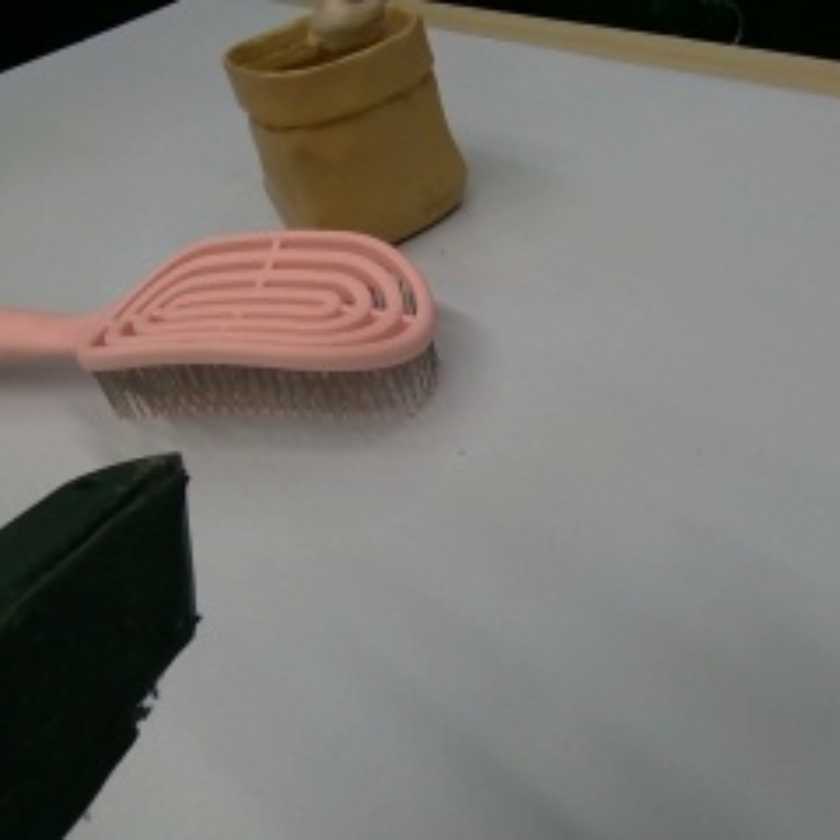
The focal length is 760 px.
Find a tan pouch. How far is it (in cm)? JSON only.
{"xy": [355, 145], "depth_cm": 28.4}
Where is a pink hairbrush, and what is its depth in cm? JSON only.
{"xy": [278, 323], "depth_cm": 23.5}
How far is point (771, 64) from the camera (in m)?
0.462
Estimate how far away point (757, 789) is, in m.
0.155
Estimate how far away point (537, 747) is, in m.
0.167
